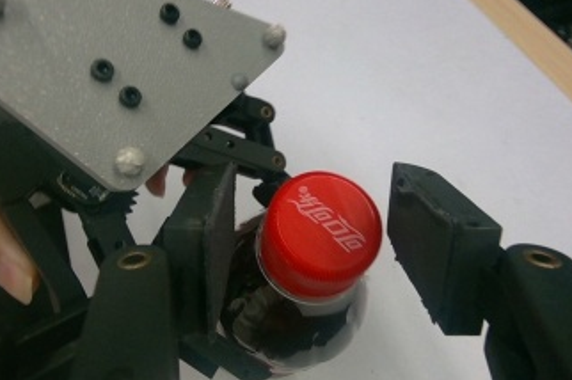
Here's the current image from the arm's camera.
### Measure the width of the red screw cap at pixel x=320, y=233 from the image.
The red screw cap at pixel x=320, y=233 is approximately 2.7 centimeters in width.

